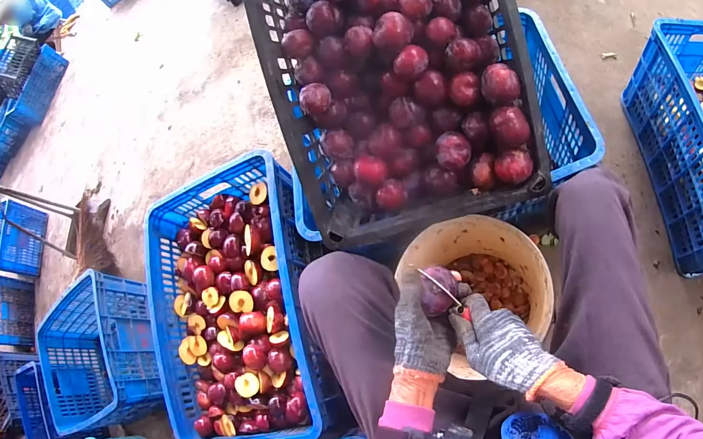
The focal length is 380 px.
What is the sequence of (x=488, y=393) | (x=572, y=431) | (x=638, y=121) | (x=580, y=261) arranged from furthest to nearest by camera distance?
(x=638, y=121), (x=488, y=393), (x=580, y=261), (x=572, y=431)

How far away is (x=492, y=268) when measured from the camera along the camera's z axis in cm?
79.3

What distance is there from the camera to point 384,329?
46.6cm

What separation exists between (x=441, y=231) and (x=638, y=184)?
1.866 ft

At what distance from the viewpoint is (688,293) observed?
613 millimetres

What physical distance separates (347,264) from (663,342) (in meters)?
0.75

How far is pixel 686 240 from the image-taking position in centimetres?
59.1

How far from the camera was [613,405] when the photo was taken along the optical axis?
0.871 ft

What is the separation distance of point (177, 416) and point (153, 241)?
1.259ft

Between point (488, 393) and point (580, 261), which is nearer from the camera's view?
point (580, 261)

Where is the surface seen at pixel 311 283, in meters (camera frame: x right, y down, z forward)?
(-0.057, 0.086, 0.510)

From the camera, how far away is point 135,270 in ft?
3.77

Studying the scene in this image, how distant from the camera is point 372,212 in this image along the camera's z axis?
0.60 m

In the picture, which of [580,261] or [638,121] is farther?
[638,121]

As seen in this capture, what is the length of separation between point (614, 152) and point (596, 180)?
0.55 m

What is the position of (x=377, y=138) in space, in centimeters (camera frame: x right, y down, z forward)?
(3.6, -11.9, 54.7)

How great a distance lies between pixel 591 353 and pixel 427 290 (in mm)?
221

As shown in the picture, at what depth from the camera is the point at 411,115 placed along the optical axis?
0.51 meters

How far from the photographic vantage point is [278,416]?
0.64 meters

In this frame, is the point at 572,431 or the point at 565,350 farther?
the point at 565,350

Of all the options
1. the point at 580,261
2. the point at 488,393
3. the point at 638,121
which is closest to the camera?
the point at 580,261

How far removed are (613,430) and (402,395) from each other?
0.23 m

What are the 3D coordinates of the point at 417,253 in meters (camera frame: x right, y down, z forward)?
(0.113, 0.058, 0.633)
